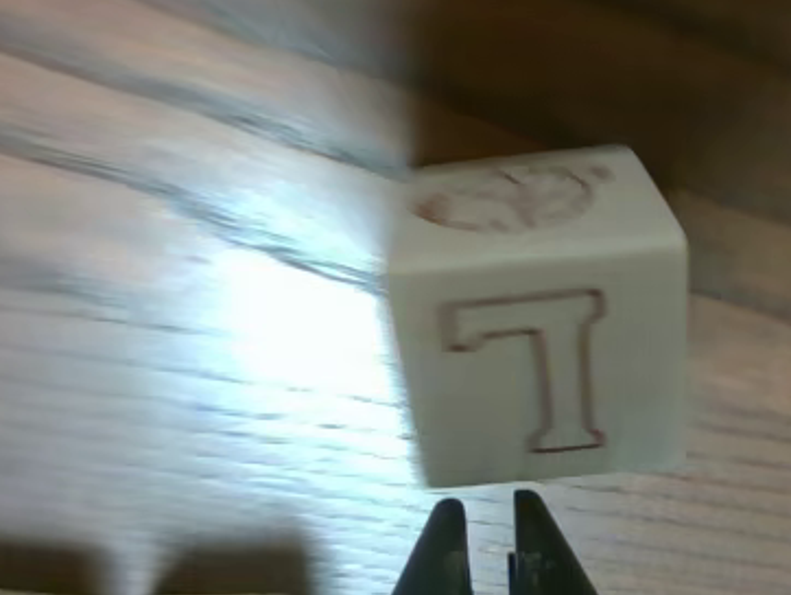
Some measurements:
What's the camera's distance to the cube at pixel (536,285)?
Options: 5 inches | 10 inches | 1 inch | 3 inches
3 inches
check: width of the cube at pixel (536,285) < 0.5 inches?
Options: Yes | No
No
